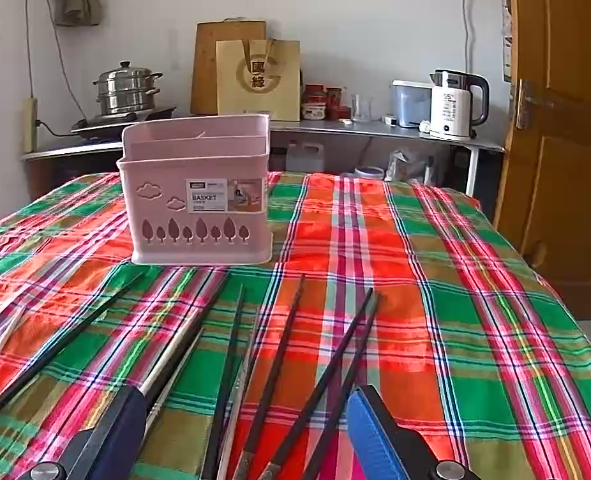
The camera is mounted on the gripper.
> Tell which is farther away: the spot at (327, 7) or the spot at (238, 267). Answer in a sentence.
The spot at (327, 7) is deeper.
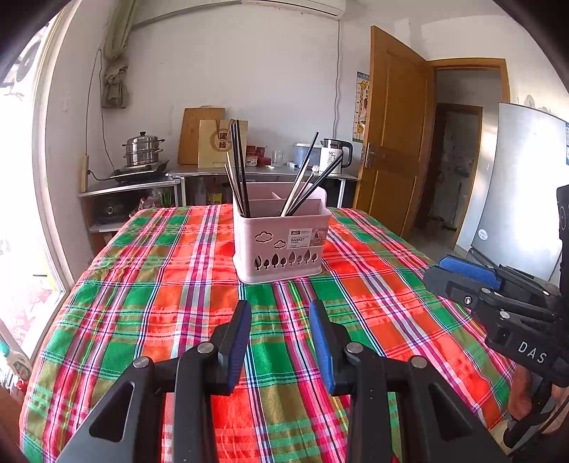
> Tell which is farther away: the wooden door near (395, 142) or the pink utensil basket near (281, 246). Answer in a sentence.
The wooden door is deeper.
